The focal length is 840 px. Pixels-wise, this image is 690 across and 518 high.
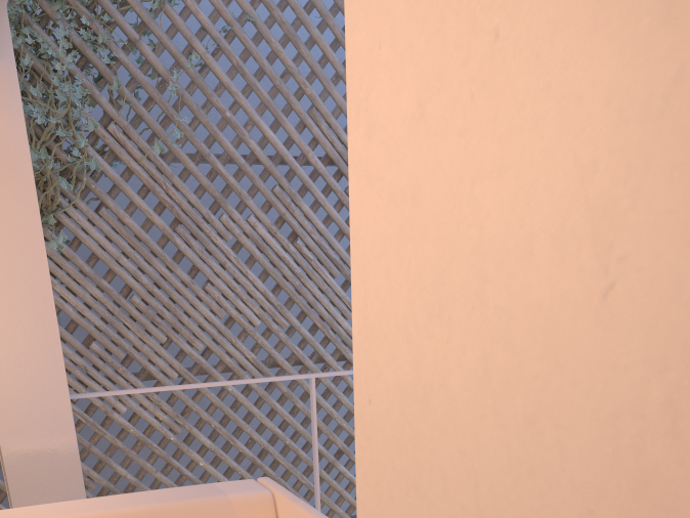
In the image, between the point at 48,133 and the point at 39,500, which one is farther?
the point at 48,133

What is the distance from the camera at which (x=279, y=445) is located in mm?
5114

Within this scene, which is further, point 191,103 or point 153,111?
point 153,111

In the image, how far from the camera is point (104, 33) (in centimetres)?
346

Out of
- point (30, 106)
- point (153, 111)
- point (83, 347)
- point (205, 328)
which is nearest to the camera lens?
point (30, 106)

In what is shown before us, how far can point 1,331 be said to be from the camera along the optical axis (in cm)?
173

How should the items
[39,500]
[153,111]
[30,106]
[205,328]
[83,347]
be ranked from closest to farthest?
[39,500] < [30,106] < [83,347] < [205,328] < [153,111]

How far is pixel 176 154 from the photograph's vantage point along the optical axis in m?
3.57

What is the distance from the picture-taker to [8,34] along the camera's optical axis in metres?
1.76

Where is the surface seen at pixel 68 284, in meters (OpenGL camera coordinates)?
(-1.01, -0.09, -3.34)

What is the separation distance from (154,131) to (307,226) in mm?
683

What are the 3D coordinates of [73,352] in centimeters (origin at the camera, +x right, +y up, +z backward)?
(-103, -33, -333)

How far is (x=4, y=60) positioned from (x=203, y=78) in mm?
1963

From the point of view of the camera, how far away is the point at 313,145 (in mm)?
3920

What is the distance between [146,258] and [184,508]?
2.10 metres

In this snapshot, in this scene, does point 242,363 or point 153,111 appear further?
point 153,111

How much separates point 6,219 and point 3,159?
0.32 feet

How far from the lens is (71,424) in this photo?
69.6 inches

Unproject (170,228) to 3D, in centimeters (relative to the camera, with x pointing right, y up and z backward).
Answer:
(-66, 10, -355)

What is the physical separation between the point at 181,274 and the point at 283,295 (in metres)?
1.61

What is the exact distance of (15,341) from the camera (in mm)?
1734

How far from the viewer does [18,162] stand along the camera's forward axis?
1755mm

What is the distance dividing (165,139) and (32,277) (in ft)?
6.05
